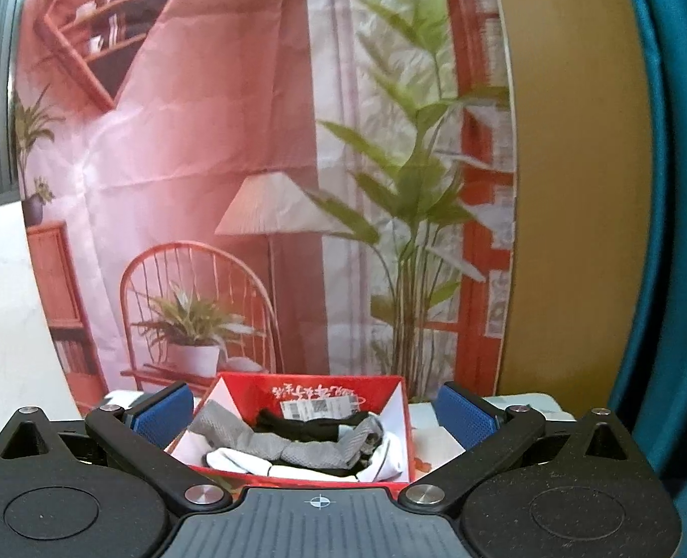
The distance from the camera to the printed pink backdrop seen at (213, 145) exceeds that to the open red cardboard box seen at (399, 428) by 22 centimeters.
From the viewpoint of this photo, the long grey knitted sock seen at (278, 448) is 48 centimeters away.
Depth comparison of the pale table seen at (439, 440) and the point at (569, 315): the farther is the point at (569, 315).
Along the optical axis, the point at (103, 309) lies beyond the point at (532, 267) by 14 centimeters.
Along the camera's viewing axis, the point at (434, 174) is 72 centimeters out.
